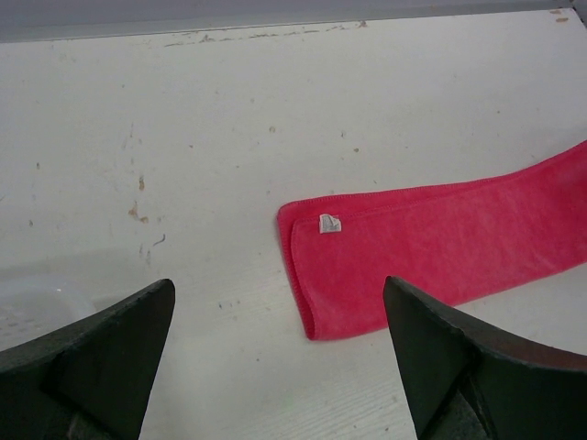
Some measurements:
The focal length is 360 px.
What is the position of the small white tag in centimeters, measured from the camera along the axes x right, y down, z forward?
3.6, 0.1, 40.4
